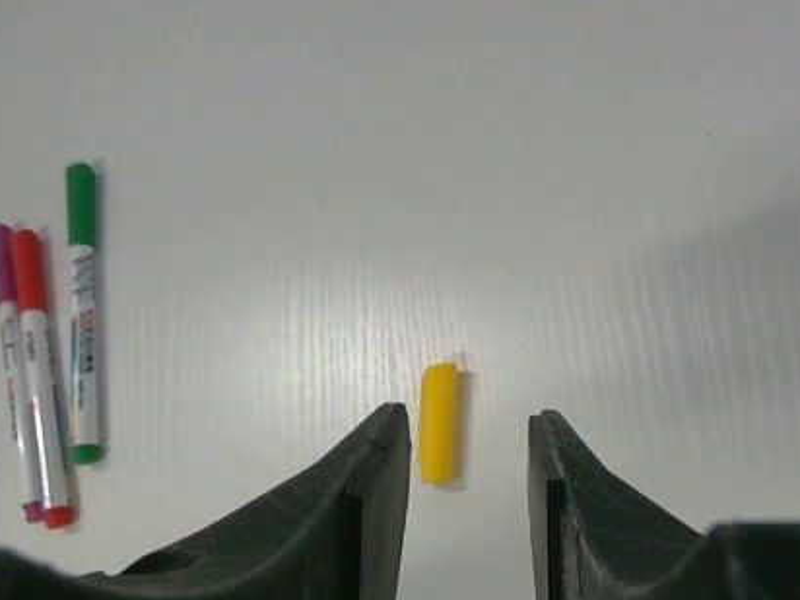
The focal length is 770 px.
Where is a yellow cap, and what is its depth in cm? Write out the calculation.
Pixel: (437, 420)
Opposite edges: (436, 486), (441, 362)
Span in pixels = √((441 − 436)² + (486 − 362)²) = 124 px
Physical span ≈ 4.3 cm
Distance from the camera = focal length × physical span ÷ span in pixels = 770 × 4.3 ÷ 124 = 26.7 cm
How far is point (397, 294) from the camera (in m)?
0.289
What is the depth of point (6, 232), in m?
0.365
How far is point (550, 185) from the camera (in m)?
0.276
